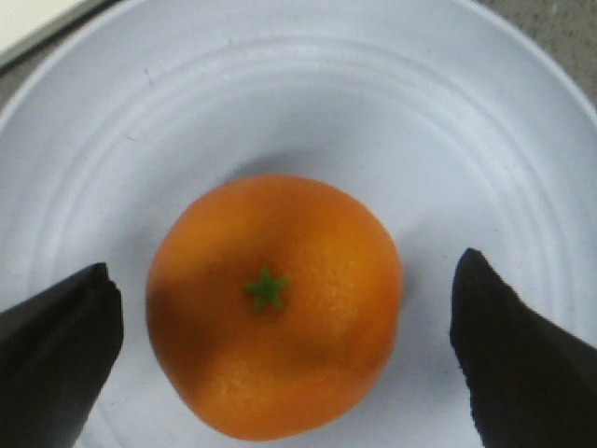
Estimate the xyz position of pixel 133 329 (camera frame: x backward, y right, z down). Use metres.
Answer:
(-0.166, -0.060, 0.046)

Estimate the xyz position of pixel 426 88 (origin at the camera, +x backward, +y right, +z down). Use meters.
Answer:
(-0.176, 0.049, -0.044)

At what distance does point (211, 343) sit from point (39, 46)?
0.143m

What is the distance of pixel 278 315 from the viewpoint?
4.32 inches

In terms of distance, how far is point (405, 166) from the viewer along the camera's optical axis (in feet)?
0.588

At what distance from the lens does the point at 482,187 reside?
17.8 centimetres

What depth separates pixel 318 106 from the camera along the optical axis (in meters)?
0.181

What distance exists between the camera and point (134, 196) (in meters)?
0.173

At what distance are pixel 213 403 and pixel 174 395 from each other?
6.1cm

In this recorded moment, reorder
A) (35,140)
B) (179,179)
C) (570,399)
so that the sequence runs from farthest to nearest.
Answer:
(179,179)
(35,140)
(570,399)

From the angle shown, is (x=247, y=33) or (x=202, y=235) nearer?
(x=202, y=235)

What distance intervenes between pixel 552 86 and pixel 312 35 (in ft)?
0.280

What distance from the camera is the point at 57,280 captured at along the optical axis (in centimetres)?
16.2

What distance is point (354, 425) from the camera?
0.526ft

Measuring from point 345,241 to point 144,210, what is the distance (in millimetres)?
89

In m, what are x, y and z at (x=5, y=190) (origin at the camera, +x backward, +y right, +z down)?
(-0.148, -0.095, -0.004)

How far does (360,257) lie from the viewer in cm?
11.8

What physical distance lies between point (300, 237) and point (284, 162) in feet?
0.219

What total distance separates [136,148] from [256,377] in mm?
102

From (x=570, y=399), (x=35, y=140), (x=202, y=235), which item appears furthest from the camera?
(x=35, y=140)

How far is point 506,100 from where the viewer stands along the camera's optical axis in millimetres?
167

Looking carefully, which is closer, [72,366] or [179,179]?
[72,366]
